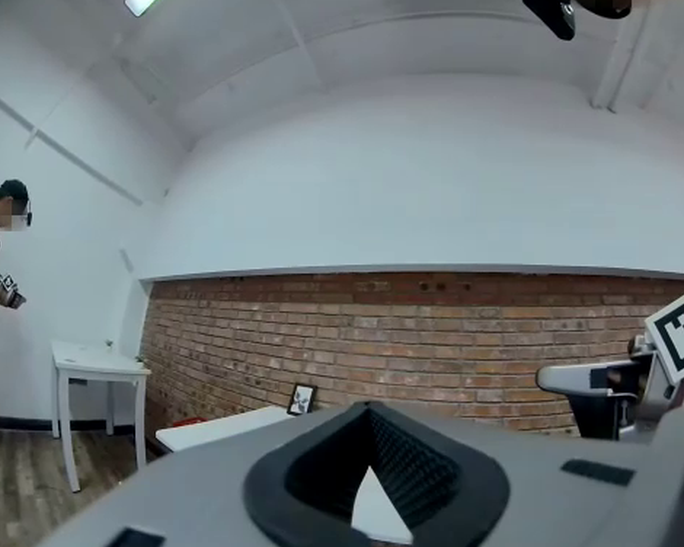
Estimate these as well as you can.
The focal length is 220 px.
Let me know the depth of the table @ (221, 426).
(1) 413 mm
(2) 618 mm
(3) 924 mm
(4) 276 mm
2
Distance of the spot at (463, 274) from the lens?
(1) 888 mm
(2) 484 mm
1
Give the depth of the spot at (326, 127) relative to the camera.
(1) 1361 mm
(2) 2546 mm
1
